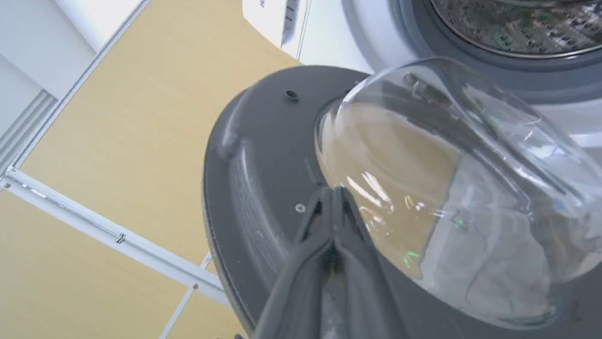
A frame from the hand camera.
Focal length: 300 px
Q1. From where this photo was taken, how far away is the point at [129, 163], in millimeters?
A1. The camera is 1022 mm from the point at [129, 163].

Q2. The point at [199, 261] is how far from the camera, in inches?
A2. 38.4 in or so.

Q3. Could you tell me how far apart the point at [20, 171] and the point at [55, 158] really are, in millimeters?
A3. Close to 105 mm.

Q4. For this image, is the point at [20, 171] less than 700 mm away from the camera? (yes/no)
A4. No

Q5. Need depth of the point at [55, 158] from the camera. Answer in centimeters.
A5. I'd say 100.0 cm.

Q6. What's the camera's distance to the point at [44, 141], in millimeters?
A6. About 1008 mm from the camera.

